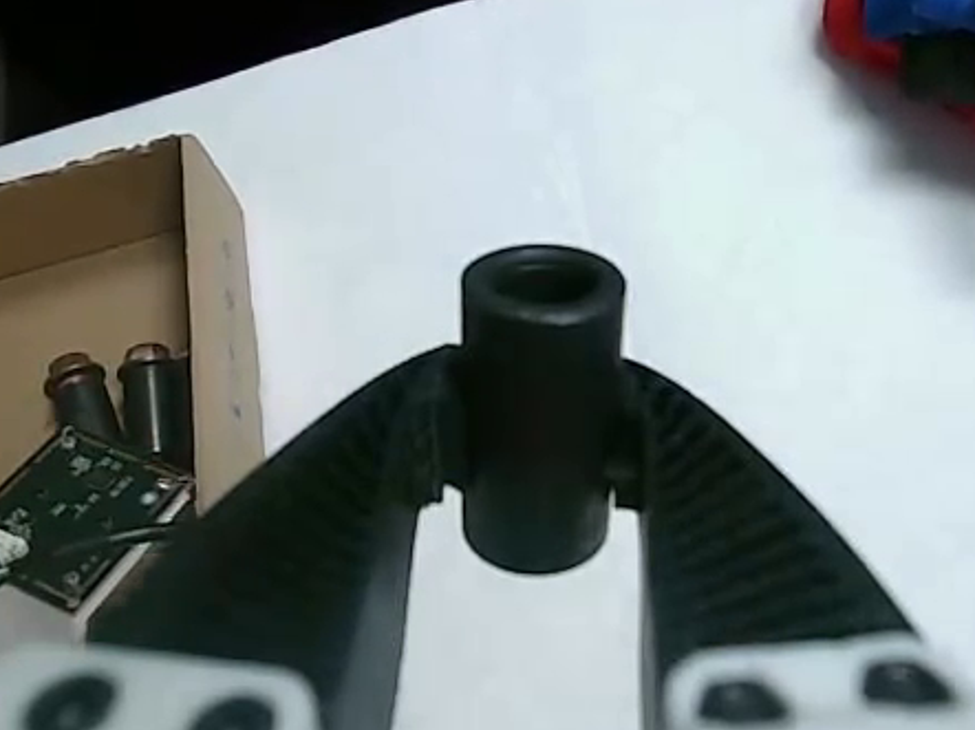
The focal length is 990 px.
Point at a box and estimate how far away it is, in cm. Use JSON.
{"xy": [221, 261], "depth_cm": 35.8}
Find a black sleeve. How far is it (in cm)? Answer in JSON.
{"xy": [543, 371], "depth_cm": 12.2}
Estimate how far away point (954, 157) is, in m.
0.38
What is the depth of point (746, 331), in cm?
35.4
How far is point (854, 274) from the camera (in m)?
0.36
